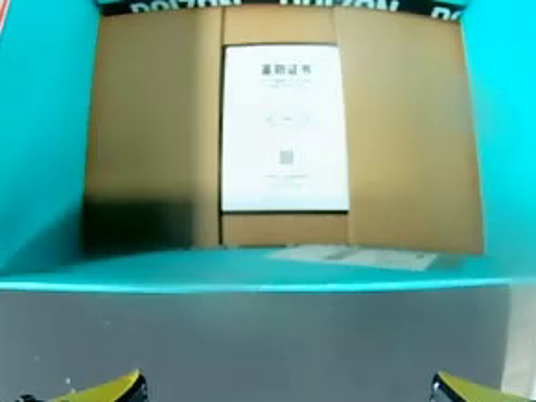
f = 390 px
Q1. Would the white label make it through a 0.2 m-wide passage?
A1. Yep.

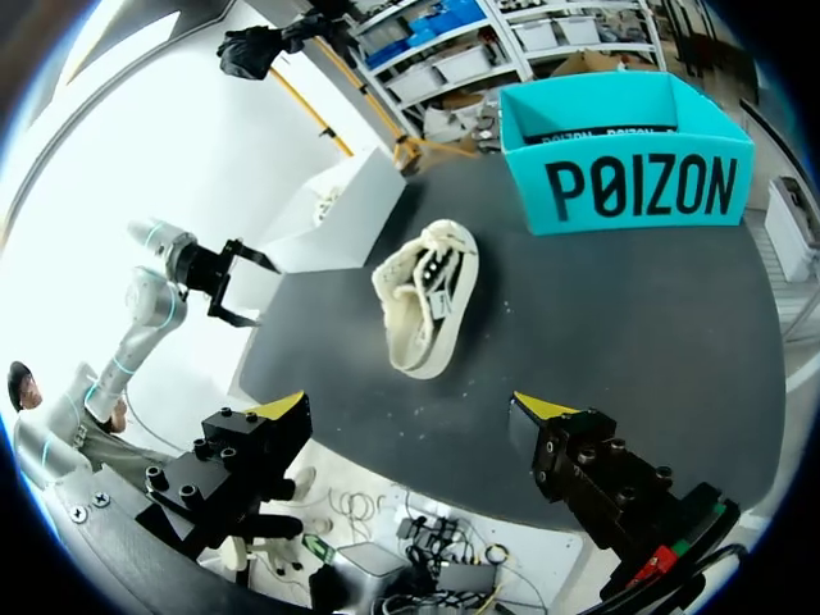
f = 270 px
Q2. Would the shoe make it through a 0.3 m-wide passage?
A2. Yep.

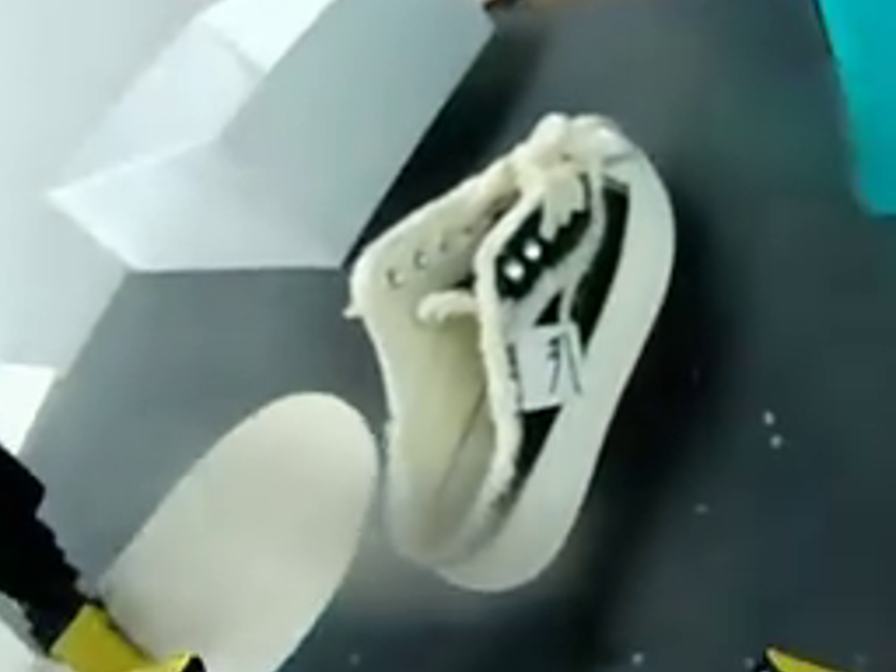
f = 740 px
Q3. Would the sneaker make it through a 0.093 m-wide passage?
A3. Nope.

